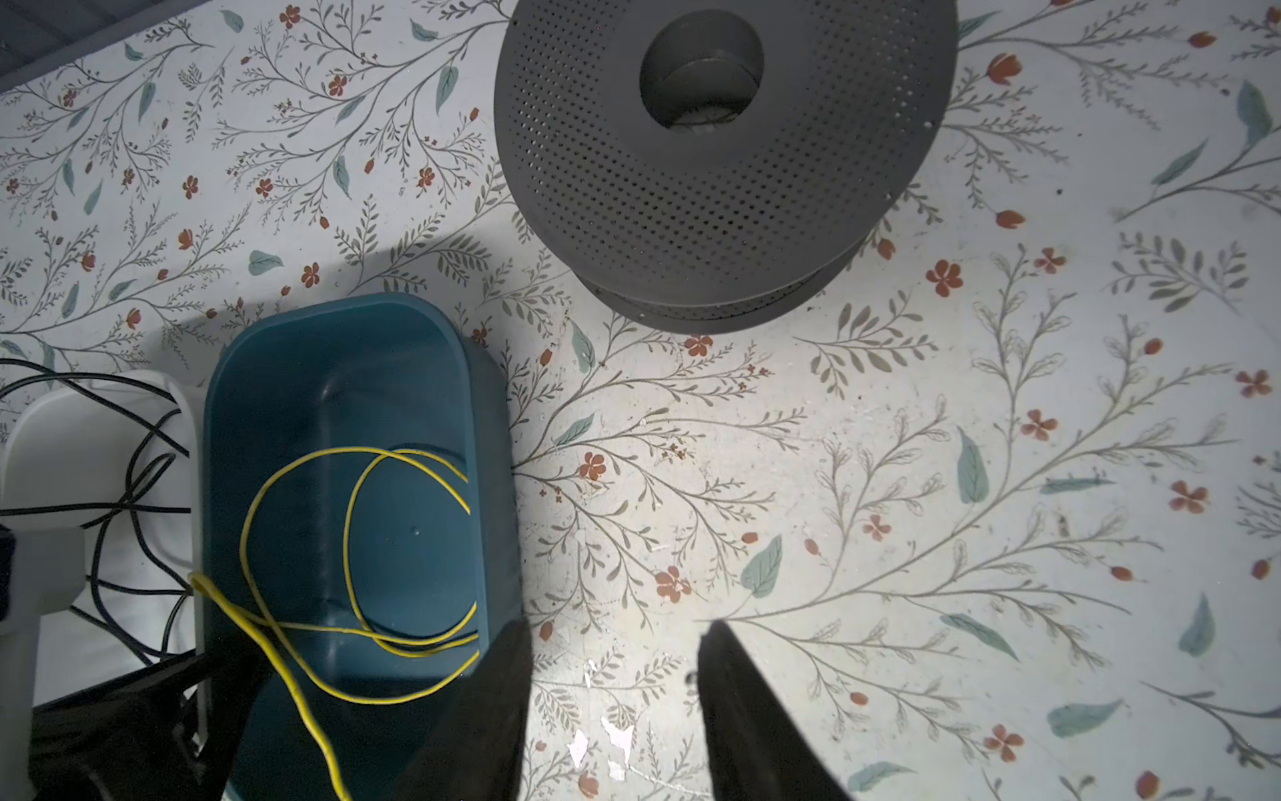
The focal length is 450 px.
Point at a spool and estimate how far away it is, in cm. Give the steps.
Location: (718, 135)
Edges: (503, 166), (919, 166)
Apparent size = 919 − 503 = 416 px
Actual size ≈ 17.9 cm
Distance = focal length × actual size / apparent size = 450 × 17.9 / 416 = 19.4 cm
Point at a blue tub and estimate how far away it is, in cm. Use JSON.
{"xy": [362, 371], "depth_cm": 30.0}
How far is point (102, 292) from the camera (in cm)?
36.7
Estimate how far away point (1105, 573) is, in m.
0.205
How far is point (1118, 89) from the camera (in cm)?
21.9
